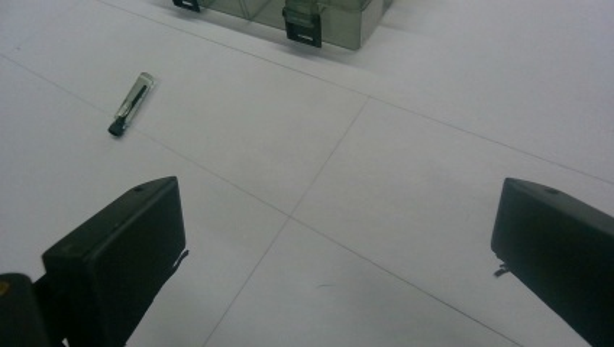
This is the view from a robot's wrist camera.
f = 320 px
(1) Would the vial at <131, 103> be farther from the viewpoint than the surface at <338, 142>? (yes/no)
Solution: Yes
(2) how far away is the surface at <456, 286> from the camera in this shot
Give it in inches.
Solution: 5.6 in
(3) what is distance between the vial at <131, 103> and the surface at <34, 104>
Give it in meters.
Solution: 0.087 m
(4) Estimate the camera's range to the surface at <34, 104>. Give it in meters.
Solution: 0.239 m
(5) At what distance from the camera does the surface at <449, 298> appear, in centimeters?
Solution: 14.1 cm
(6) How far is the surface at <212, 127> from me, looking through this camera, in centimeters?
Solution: 20.5 cm
